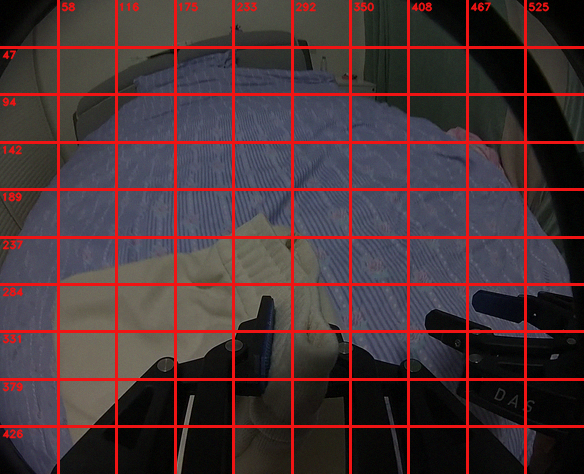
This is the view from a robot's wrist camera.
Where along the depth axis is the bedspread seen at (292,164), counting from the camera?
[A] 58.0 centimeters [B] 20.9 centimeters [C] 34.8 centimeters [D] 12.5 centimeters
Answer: [C] 34.8 centimeters
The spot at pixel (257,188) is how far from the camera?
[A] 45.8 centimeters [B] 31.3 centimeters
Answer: [B] 31.3 centimeters
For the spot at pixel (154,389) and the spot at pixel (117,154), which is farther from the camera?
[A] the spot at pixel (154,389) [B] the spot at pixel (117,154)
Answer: [B] the spot at pixel (117,154)
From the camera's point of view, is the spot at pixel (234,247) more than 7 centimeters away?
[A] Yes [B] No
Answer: [A] Yes
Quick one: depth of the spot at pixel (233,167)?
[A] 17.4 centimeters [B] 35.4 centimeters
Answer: [B] 35.4 centimeters
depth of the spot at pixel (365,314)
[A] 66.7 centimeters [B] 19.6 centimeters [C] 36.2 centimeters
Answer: [B] 19.6 centimeters
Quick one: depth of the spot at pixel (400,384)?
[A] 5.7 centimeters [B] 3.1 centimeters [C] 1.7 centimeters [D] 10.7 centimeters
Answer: [A] 5.7 centimeters
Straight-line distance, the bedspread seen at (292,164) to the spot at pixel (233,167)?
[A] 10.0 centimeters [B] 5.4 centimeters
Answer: [A] 10.0 centimeters
